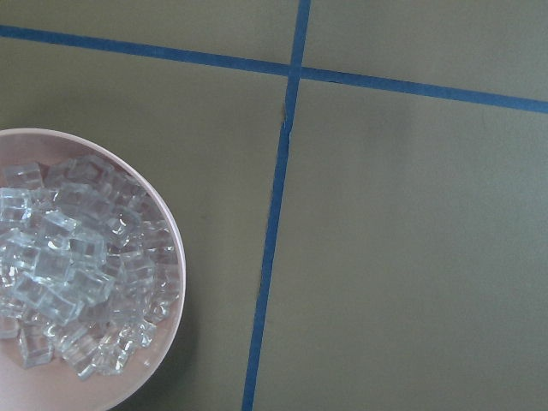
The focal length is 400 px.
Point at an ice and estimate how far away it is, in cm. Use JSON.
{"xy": [26, 175], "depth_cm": 30.7}
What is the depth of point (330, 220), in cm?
35.8
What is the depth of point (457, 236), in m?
0.360
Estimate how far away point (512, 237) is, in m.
0.360
